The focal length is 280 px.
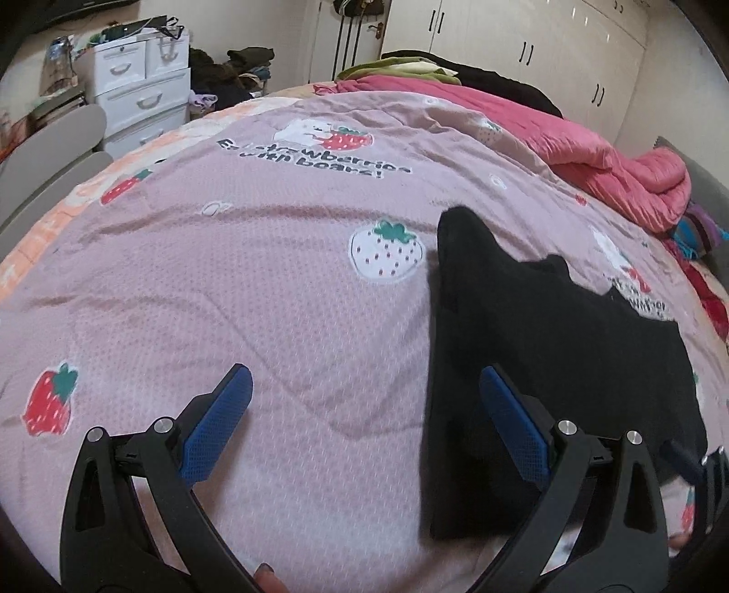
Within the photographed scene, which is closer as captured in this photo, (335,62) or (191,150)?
(191,150)

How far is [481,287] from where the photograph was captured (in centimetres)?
17.4

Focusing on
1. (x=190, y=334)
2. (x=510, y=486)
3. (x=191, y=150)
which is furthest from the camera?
(x=191, y=150)

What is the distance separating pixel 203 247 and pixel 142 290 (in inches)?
2.27

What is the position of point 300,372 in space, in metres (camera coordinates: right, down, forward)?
(-0.034, 0.043, 0.141)

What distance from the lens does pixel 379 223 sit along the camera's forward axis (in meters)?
0.243

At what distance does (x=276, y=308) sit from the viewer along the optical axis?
0.544 ft

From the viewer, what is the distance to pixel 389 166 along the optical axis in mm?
338

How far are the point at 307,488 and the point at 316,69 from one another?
344.1 centimetres

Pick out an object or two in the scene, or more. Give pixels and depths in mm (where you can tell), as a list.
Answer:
- pink strawberry-print bedspread (255,292): 170 mm
- rolled pink quilt (611,164)
- black garment (538,346): 157 mm

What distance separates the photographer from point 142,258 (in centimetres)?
16.8

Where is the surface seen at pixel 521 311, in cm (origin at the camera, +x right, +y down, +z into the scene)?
(10.8, 1.5, 17.1)

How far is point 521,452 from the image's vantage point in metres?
0.069

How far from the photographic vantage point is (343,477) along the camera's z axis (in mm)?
107

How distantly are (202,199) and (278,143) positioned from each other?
0.174 m

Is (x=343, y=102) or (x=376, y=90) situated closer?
(x=343, y=102)

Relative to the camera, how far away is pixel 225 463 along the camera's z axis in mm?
99

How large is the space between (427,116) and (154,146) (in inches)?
20.53
